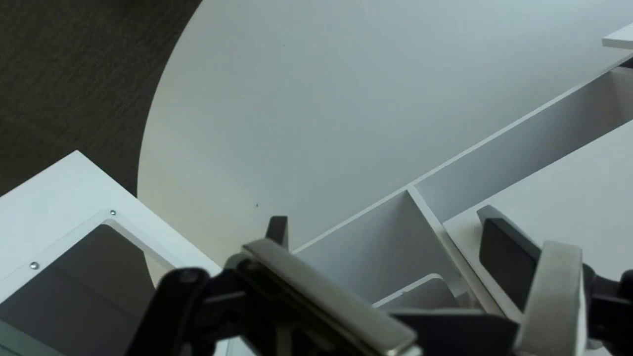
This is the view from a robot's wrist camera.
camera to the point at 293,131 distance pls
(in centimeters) 46.6
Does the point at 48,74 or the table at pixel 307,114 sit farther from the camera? point at 48,74
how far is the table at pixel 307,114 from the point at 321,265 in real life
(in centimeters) 19.4
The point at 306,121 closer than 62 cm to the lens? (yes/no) yes
